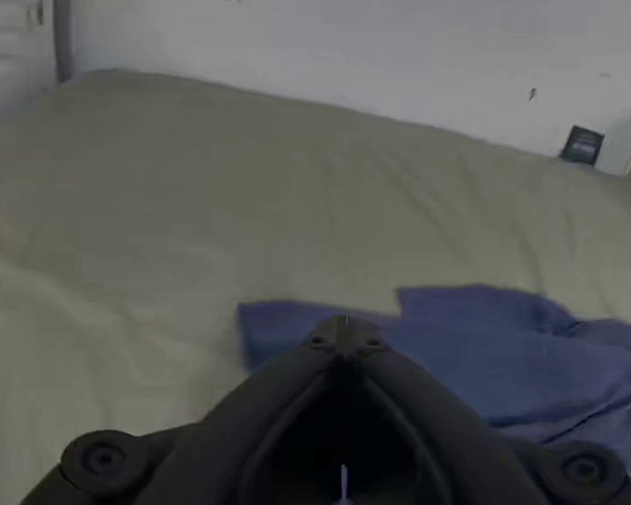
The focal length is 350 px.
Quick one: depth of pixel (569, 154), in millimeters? 1011 mm
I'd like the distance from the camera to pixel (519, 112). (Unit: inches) 37.1 in
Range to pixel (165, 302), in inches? 14.7 in
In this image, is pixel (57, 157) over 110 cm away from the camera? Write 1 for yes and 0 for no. 0
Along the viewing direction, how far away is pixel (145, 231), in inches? 17.4 in
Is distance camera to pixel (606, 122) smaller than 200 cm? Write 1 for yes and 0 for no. 1
